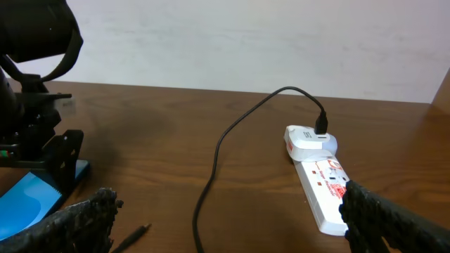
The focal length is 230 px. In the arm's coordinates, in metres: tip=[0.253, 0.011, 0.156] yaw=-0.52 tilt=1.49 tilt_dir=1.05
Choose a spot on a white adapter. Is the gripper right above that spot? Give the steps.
White adapter: pixel (311, 147)
Where the gripper would land: below the image
Offset right in the image ≈ 0.136 m
Offset up in the image ≈ 0.216 m
Image right, in the arm's axes = (cos(yaw), sin(yaw)) = (cos(-0.52), sin(-0.52)) = (0.868, -0.497)
Image up, in the arm's axes = (-sin(yaw), cos(yaw)) = (0.497, 0.868)
Move = offset right × image right + offset up × image up = 0.136 × (0.868, -0.497) + 0.216 × (0.497, 0.868) = (0.225, 0.120) m
Target = tip + move = (0.253, 0.011) + (0.225, 0.120) = (0.478, 0.131) m
Distance to move = √(0.225² + 0.120²) = 0.255 m
Lined up (within 0.02 m)? 0.255 ≥ 0.02, so no
